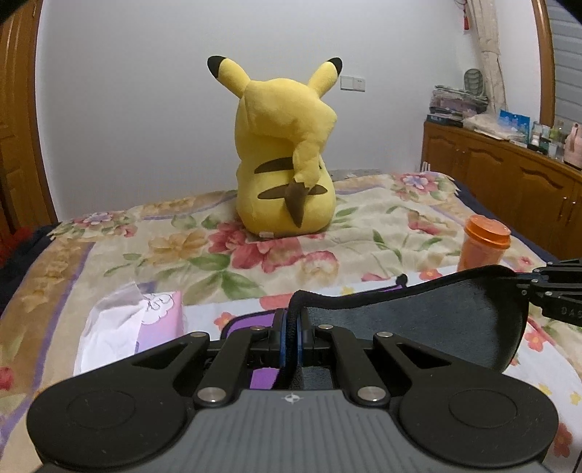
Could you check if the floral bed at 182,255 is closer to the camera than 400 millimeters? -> No.
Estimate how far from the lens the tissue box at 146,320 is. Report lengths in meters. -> About 0.270 meters.
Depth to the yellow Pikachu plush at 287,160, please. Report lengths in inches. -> About 21.8 inches.
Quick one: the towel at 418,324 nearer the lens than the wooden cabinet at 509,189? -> Yes.
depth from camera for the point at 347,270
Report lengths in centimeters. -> About 51.0 centimeters.
